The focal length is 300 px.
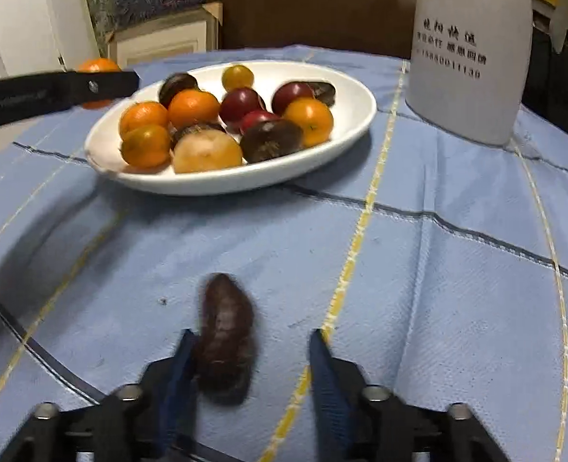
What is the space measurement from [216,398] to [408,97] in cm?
35.4

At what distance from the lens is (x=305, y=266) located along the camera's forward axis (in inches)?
6.16

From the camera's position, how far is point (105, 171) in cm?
16.6

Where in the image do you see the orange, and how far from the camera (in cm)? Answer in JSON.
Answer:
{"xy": [98, 65], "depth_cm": 13.5}

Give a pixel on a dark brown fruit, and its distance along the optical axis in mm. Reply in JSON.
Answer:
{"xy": [226, 343], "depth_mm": 101}

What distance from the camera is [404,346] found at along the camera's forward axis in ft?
0.396

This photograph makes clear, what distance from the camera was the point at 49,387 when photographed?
10.3 cm

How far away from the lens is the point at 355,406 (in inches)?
2.86

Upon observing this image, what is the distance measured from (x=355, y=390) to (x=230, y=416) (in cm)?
5.7

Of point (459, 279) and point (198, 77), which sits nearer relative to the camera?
point (459, 279)

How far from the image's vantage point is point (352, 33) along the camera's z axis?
867mm

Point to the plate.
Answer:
(354, 126)

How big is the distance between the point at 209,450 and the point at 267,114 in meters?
0.210

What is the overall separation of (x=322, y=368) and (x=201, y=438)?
0.194 feet

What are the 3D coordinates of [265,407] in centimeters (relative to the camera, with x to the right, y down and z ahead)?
(-0.6, 7.2, 10.6)

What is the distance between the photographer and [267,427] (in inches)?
3.94

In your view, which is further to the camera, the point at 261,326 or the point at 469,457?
the point at 261,326

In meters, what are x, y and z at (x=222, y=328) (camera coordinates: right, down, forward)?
(-0.023, 0.036, 0.104)

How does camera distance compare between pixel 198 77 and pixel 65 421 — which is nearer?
pixel 65 421

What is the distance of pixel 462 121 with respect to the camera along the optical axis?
0.823 ft
